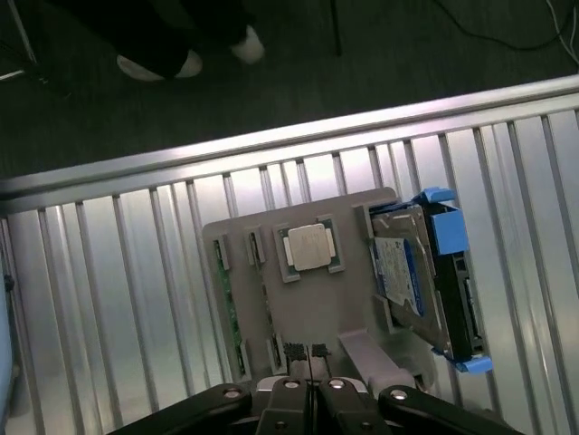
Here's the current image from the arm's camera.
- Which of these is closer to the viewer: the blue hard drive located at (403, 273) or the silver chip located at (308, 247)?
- the blue hard drive
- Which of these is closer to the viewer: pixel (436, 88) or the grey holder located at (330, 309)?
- the grey holder located at (330, 309)
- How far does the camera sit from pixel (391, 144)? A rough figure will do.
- around 39 centimeters
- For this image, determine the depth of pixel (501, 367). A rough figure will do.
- around 38 centimeters
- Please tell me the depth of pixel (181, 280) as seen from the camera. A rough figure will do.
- around 38 centimeters
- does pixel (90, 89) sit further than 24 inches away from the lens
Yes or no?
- yes
